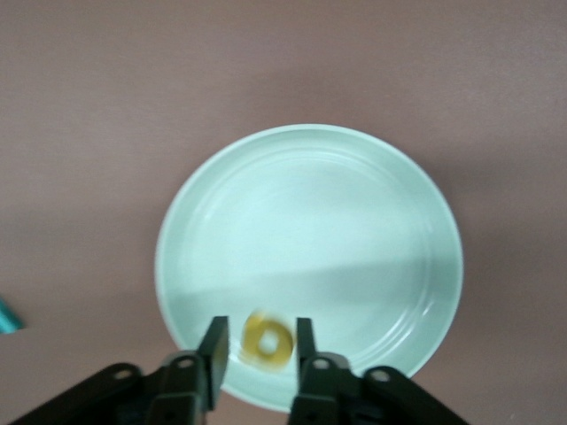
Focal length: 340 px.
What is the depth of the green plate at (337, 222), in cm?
22.0
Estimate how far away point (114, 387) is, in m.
0.104
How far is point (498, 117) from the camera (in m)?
0.227
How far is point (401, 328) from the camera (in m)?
0.244
